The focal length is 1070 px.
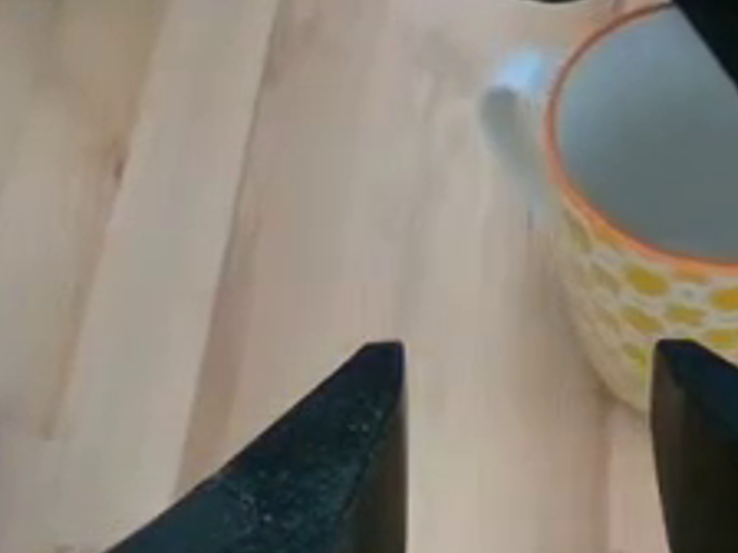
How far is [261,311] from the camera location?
360 millimetres

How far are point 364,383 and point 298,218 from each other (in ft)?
0.916

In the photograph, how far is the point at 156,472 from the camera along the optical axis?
1.125 ft

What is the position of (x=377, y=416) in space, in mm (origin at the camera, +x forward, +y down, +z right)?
(88, 11, 1)

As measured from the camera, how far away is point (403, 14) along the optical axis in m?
0.407

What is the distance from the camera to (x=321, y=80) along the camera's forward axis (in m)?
0.398

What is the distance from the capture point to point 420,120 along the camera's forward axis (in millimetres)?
382

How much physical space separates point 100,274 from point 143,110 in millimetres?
69

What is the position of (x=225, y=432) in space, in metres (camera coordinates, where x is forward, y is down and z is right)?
(0.344, 0.048, -0.044)

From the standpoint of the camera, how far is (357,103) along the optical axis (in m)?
0.390

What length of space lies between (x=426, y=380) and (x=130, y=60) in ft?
0.588

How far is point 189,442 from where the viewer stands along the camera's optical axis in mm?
345

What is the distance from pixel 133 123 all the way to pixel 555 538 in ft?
0.704

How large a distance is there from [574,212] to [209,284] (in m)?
0.164

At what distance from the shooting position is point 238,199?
0.380m

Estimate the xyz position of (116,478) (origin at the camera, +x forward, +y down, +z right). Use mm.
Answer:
(344, 62, -77)

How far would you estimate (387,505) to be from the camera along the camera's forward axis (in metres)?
0.087

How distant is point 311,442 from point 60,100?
0.362 meters
